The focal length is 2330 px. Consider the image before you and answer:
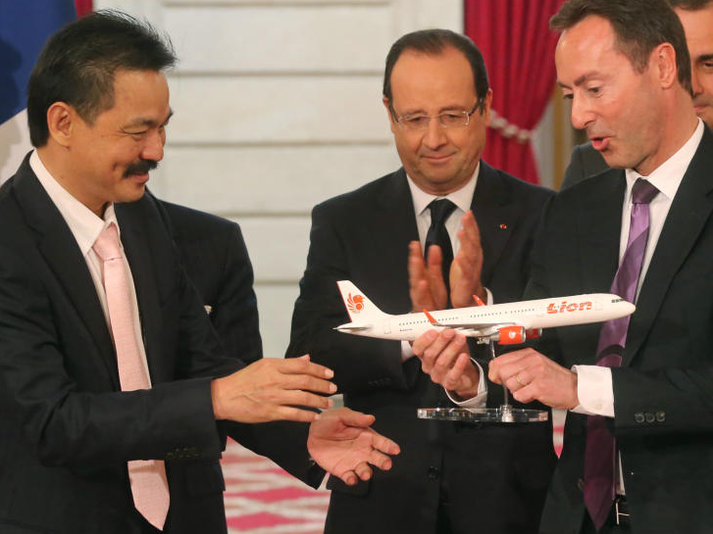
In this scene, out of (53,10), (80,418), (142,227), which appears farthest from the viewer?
(53,10)

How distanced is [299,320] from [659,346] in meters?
1.88

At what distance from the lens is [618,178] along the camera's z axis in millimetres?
4963

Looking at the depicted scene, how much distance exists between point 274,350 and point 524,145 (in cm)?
227

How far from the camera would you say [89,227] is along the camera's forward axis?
480cm

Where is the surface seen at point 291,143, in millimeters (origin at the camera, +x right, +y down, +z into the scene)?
(-449, -857, 16189)

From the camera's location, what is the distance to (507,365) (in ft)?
13.7

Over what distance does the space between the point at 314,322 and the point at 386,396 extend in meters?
0.36

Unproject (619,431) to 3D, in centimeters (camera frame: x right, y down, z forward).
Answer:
(48, 30, 421)

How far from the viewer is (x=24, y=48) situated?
7551 mm

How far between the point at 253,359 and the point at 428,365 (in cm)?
232

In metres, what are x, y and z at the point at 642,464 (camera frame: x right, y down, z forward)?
(0.54, 0.37, 4.38)

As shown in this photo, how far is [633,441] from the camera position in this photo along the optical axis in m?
4.39

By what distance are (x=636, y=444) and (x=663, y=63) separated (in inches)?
31.2

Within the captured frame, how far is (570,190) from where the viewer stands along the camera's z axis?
507 cm

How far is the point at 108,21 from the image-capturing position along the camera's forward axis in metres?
4.85

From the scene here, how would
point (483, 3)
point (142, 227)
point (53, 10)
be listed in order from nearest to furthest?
1. point (142, 227)
2. point (53, 10)
3. point (483, 3)

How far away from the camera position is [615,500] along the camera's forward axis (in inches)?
180

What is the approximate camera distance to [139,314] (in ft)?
16.3

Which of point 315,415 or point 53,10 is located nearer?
point 315,415

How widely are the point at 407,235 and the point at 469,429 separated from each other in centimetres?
59

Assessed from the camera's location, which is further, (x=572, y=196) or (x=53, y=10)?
(x=53, y=10)

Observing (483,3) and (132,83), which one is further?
(483,3)
